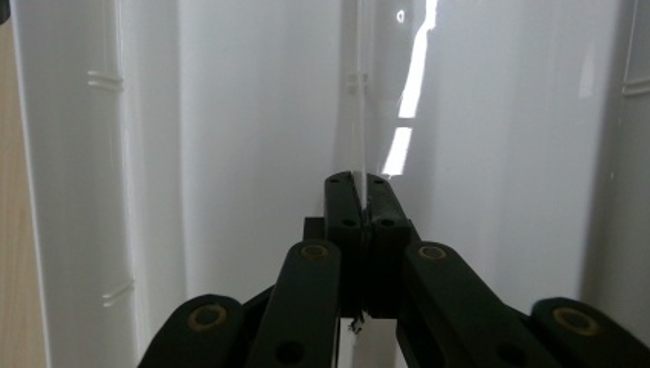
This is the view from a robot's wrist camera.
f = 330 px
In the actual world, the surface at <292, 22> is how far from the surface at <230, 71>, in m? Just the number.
0.038
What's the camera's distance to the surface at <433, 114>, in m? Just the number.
0.152
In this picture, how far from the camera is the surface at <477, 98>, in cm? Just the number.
14.6
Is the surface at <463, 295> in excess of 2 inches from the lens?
yep
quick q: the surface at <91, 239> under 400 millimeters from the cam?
yep
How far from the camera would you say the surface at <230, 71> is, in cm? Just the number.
16.5
